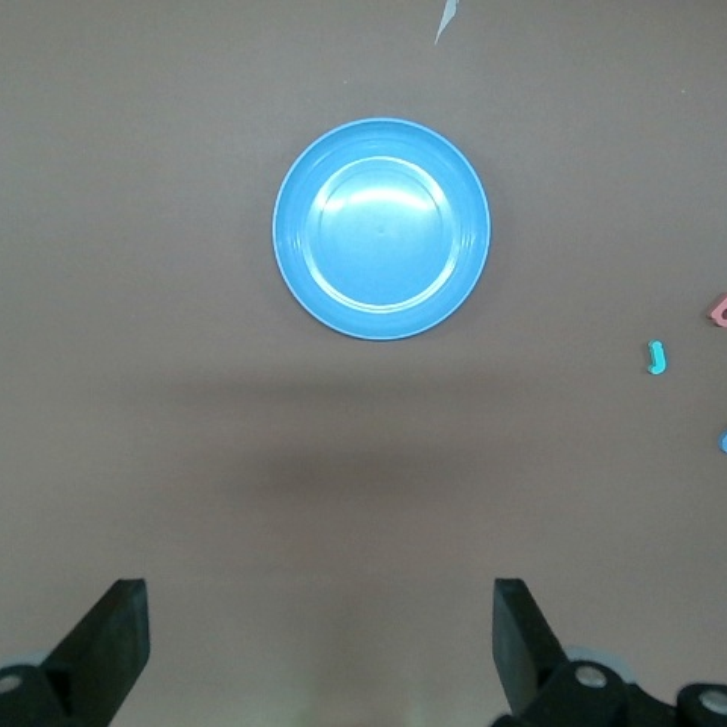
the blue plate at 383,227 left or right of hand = Right
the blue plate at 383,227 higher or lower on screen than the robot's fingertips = Higher
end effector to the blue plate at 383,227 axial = 40 cm
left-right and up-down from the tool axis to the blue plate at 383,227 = Right 3 cm, up 16 cm
